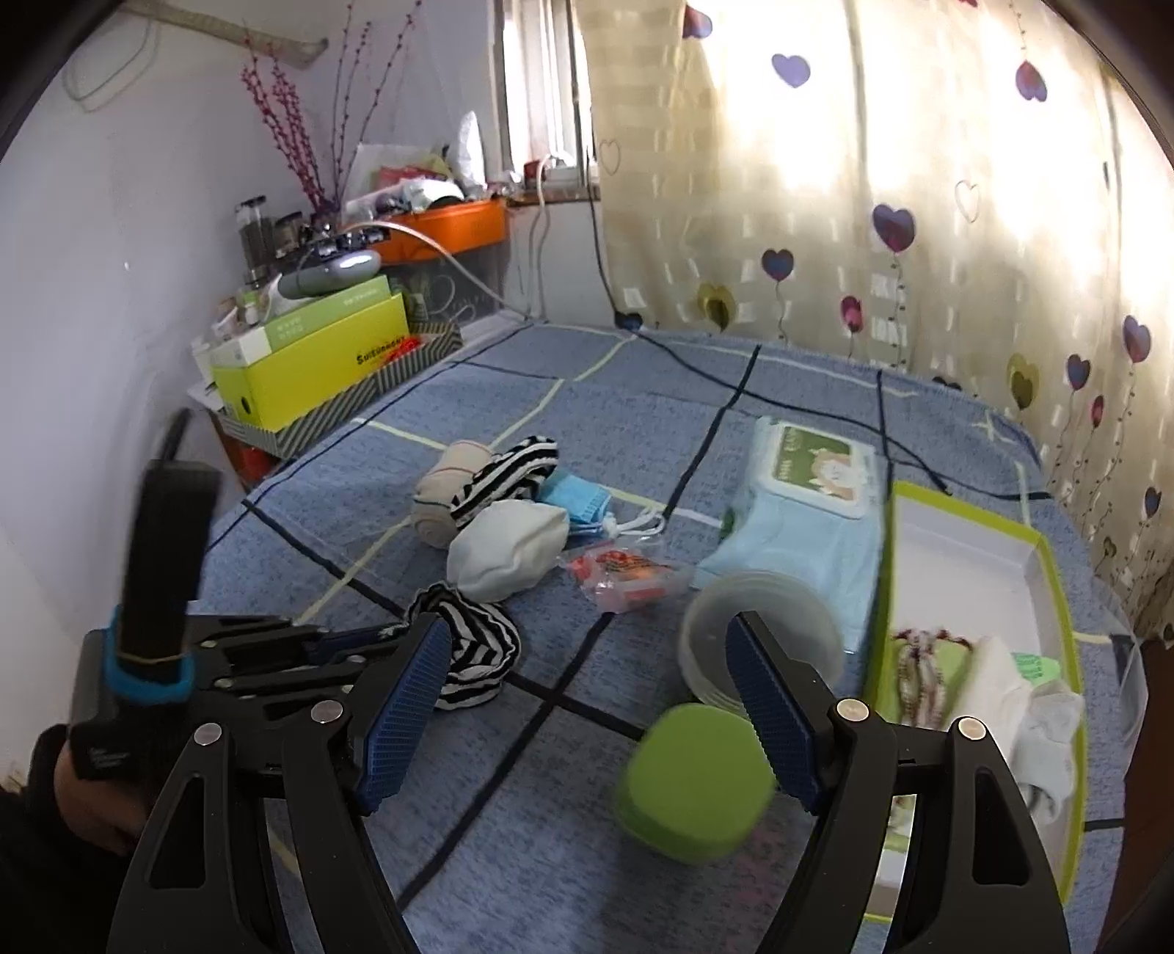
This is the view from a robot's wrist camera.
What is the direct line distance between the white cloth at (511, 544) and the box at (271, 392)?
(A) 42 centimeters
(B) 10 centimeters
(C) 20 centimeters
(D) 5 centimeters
(A) 42 centimeters
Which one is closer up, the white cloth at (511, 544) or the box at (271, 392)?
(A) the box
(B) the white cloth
(B) the white cloth
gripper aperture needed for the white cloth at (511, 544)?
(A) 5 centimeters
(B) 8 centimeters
(A) 5 centimeters
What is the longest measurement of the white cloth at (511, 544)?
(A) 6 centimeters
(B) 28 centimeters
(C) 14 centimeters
(A) 6 centimeters
